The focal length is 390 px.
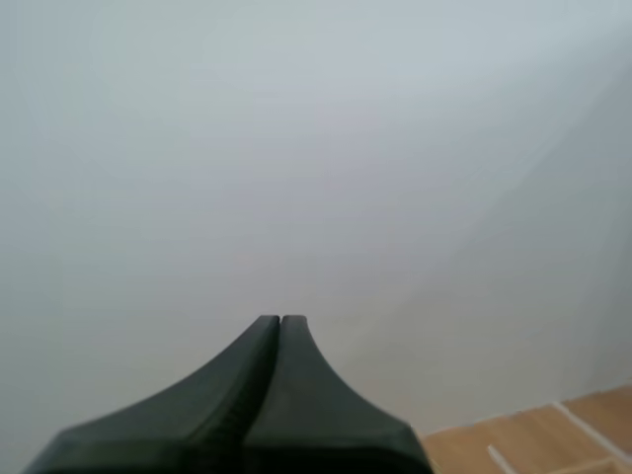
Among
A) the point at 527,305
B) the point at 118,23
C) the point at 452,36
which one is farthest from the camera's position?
the point at 527,305

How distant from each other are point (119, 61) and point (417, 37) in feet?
1.288

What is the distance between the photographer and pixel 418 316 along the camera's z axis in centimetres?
61.8

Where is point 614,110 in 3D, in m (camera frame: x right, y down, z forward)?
(0.465, -0.201, 0.606)

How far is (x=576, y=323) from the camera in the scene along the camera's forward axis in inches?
26.24

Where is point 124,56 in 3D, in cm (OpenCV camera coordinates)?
(-24.7, -22.3, 47.3)

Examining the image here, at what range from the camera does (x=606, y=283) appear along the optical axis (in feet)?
2.173

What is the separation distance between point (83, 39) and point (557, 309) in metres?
0.808

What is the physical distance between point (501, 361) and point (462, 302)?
0.138 metres

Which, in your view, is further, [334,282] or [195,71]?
[334,282]

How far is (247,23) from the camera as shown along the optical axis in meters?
0.489

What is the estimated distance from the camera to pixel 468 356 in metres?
0.645

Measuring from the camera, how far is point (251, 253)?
1.833 feet

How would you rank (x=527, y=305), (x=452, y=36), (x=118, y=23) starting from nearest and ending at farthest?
(x=118, y=23)
(x=452, y=36)
(x=527, y=305)

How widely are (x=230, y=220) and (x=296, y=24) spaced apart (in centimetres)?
27.7

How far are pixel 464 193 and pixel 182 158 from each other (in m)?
0.416

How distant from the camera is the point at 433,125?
0.561 metres

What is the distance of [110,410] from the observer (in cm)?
57.1

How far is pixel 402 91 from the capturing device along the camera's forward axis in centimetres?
54.3

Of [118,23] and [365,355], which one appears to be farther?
[365,355]

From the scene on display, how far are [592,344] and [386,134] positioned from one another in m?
0.534

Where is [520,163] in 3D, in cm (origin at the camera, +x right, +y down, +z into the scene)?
(31.0, -11.4, 59.8)
